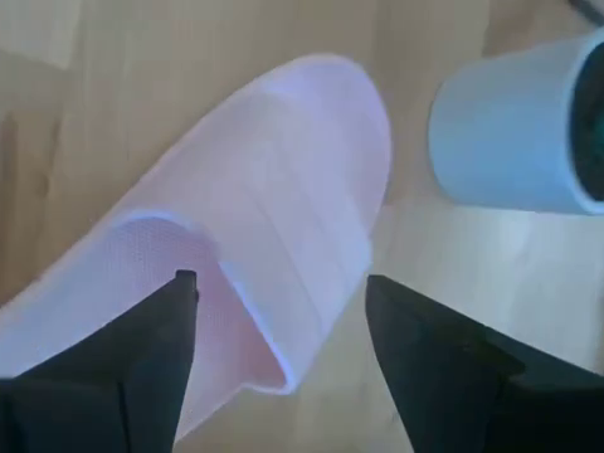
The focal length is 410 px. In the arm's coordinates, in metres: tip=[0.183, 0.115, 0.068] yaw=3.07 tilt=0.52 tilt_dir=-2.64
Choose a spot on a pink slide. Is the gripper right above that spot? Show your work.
Pink slide: at (248, 212)
Where the gripper would land: (251, 276)
Error right in the image ≈ 0.005 m
Error up in the image ≈ 0.020 m
Image right, in the arm's axes = (cos(yaw), sin(yaw)) = (cos(3.07), sin(3.07)) = (-0.997, 0.072)
Image up, in the arm's axes = (-sin(yaw), cos(yaw)) = (-0.072, -0.997)
Move = error right × image right + error up × image up = 0.005 × (-0.997, 0.072) + 0.020 × (-0.072, -0.997) = (-0.006, -0.020) m
New position = tip + move = (0.183, 0.115) + (-0.006, -0.020) = (0.177, 0.095) m
Length of the move = √((-0.006)² + (-0.020)²) = 0.021 m
Lined up (within 0.02 m)? 0.021 ≥ 0.02, so no
